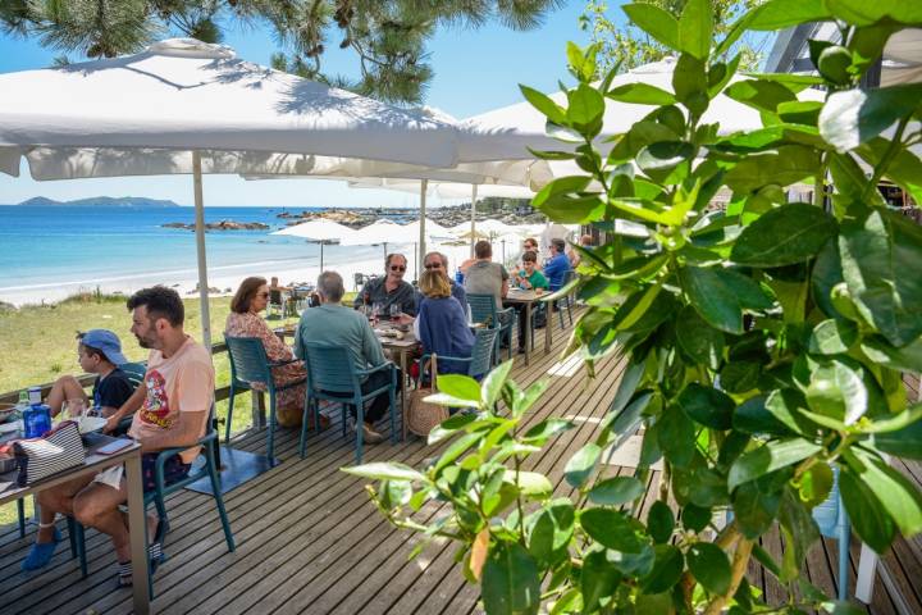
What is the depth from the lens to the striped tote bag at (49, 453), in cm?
237.1
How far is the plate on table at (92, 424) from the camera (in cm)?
275.2
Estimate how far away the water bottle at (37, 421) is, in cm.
273.6
